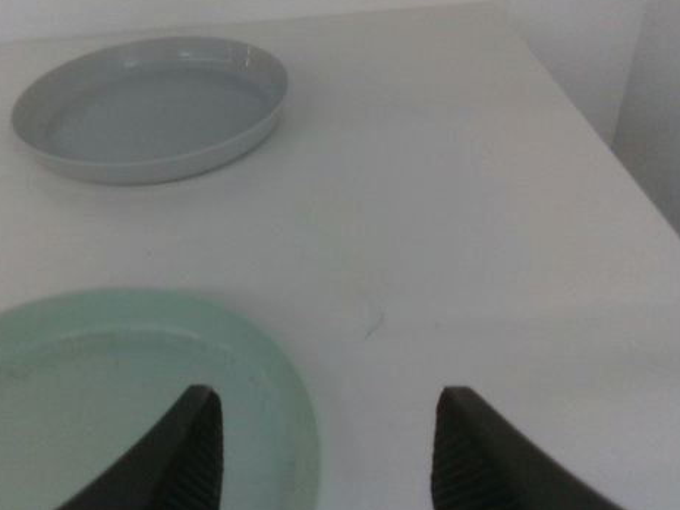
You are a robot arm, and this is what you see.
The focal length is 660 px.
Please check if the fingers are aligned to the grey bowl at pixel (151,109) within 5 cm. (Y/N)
N
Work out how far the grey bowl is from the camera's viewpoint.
~47.6 cm
